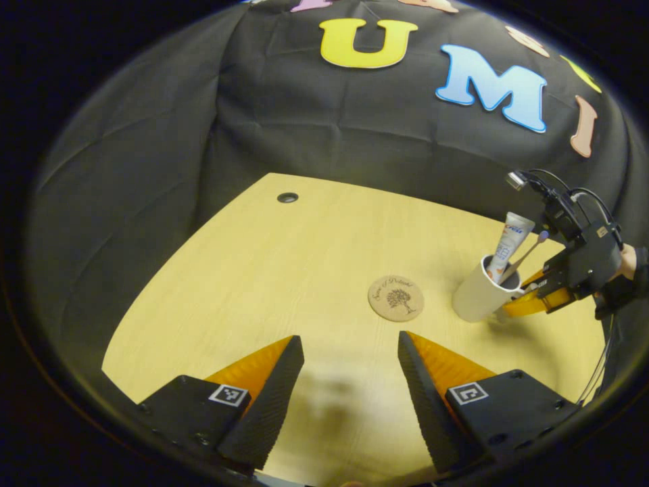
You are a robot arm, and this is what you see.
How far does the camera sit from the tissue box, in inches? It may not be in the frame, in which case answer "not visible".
not visible

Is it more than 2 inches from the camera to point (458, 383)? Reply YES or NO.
YES.

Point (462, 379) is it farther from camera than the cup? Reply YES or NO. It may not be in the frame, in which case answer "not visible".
NO.

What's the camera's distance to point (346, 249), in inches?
18 inches.

